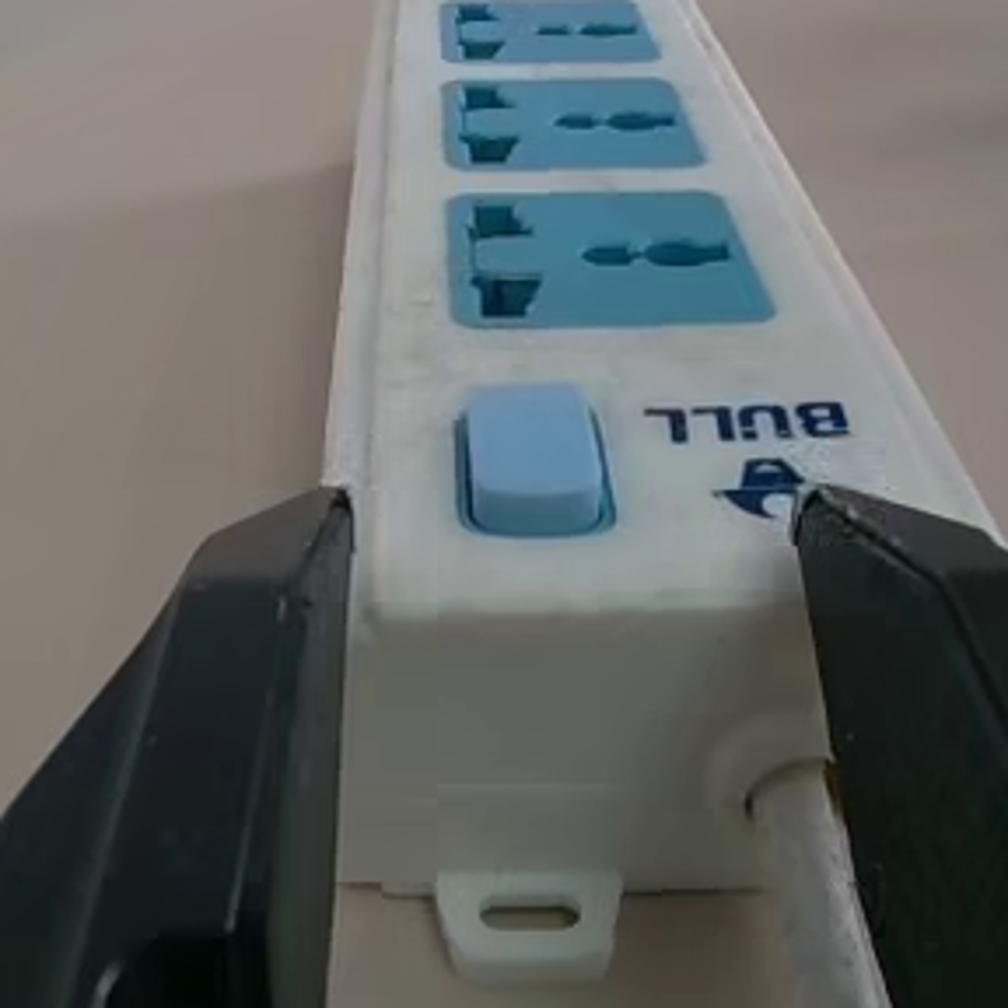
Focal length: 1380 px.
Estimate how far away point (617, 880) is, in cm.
11.9
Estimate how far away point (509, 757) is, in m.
0.113
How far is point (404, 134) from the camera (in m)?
0.189
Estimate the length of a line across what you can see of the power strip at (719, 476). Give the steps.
Actual size ≈ 5.4 cm
Endpoints: (337, 484), (960, 471)
Size in the image = √((960 − 337)² + (484 − 471)²) = 623 px
